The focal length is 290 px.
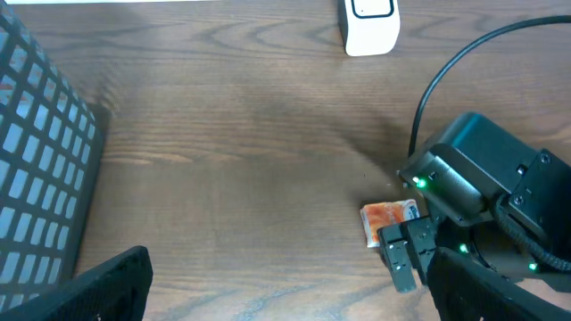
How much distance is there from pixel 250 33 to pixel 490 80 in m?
0.441

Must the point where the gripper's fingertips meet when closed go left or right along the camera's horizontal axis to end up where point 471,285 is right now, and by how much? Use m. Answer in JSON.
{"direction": "right", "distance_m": 0.049}

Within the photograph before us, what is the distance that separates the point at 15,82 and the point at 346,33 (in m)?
0.446

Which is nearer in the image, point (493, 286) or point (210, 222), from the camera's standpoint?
point (493, 286)

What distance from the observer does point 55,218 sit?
32.0 centimetres

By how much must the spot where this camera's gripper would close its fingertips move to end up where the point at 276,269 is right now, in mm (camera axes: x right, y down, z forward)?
(-15, 109, 284)

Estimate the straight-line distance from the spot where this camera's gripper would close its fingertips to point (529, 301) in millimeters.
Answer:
63

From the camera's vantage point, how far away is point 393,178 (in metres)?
0.433

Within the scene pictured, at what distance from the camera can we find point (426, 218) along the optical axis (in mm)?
287

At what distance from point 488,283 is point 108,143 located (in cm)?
49.7

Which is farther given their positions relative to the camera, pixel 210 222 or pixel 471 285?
pixel 210 222

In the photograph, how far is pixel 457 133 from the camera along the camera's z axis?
184 mm

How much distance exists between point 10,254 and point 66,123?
14.9 cm

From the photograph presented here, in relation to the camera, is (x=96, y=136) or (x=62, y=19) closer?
(x=96, y=136)

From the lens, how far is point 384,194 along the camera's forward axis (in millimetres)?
424

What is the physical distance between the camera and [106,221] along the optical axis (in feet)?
1.297

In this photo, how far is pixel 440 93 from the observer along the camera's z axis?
0.496m

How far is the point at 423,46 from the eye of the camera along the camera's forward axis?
0.537 m

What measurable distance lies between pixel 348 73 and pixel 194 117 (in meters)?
0.271

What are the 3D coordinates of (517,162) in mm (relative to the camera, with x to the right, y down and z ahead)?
(140, 1, 175)

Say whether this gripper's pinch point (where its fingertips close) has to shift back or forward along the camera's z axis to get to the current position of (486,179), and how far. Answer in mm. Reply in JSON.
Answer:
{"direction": "forward", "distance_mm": 79}

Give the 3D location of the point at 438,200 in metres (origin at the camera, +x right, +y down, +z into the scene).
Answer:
(0.106, 0.028, 0.203)

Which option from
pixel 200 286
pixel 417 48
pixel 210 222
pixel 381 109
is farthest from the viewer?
pixel 417 48

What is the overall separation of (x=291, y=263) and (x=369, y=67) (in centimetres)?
35.8

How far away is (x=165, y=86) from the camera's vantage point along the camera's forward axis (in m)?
0.485

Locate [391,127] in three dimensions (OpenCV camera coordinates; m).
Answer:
(0.166, -0.053, 0.466)

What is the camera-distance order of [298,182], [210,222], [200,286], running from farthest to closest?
[298,182], [210,222], [200,286]
